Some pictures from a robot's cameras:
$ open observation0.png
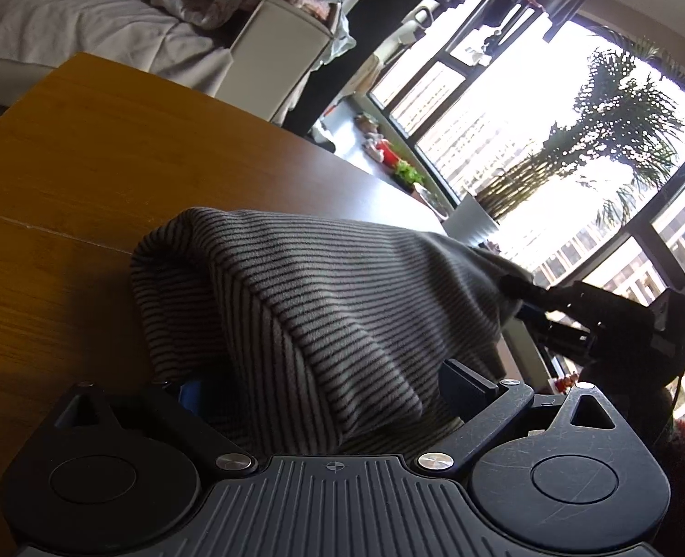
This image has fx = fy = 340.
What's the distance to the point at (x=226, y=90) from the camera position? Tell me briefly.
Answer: About 835 mm.
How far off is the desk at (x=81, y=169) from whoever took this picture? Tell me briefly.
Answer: 163 mm.
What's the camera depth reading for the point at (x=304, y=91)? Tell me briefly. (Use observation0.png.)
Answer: The camera is 1385 mm from the point at (x=304, y=91).
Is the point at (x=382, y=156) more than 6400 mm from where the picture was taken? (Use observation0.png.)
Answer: no
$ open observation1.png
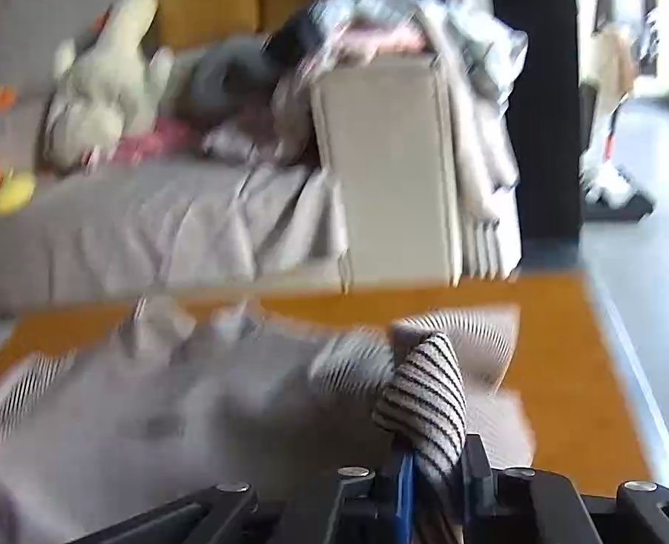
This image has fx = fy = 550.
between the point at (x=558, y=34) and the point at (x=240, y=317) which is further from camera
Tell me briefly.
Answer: The point at (x=558, y=34), by depth.
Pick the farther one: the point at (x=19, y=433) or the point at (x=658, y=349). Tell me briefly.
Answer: That would be the point at (x=658, y=349).
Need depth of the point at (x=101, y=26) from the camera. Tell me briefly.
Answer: Close to 1652 mm.
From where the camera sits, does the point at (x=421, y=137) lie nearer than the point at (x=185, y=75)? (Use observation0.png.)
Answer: no
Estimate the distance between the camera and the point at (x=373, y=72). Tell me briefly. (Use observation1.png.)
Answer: Estimated at 977 mm.
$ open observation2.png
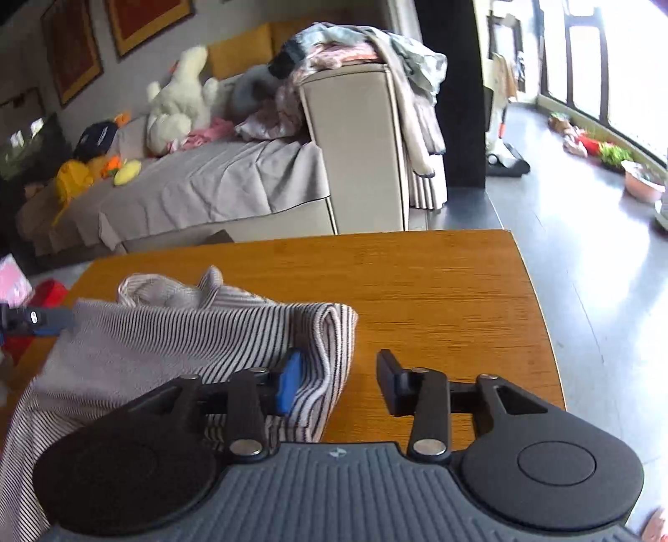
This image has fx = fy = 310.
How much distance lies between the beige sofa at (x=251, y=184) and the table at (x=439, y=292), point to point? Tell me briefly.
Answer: Best guess: 836 mm.
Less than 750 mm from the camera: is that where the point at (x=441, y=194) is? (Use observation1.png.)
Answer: no
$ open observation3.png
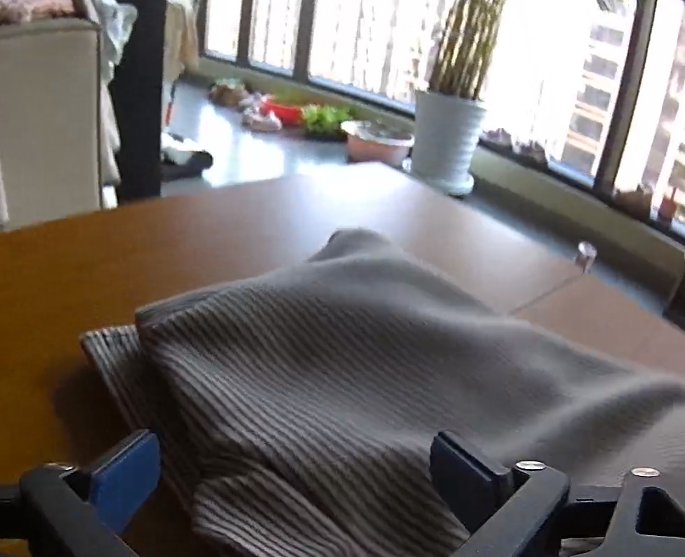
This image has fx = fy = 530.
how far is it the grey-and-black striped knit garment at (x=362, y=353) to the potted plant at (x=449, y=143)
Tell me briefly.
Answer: Close to 1961 mm.
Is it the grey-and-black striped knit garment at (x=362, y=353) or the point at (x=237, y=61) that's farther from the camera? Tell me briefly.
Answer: The point at (x=237, y=61) is more distant.
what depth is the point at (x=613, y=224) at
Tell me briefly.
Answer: It's about 1895 mm away.
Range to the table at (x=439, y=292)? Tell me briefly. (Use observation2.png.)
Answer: Depth: 215 mm.
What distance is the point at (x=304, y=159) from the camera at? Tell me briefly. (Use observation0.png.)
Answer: Roughly 377 mm.
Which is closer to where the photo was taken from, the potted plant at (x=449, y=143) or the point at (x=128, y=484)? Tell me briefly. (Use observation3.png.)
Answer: Going with the point at (x=128, y=484).
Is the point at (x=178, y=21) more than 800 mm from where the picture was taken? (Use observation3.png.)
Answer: yes
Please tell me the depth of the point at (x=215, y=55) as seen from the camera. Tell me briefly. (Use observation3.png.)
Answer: Approximately 3789 mm.
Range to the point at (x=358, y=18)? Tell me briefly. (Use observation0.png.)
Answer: That's 1146 mm.
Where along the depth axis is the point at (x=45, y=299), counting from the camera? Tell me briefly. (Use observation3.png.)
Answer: Approximately 280 mm.
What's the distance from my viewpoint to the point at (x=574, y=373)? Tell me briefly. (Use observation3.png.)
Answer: That's 213 mm.
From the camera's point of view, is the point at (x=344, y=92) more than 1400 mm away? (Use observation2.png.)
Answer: no
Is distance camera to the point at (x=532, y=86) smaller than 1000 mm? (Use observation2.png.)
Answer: no
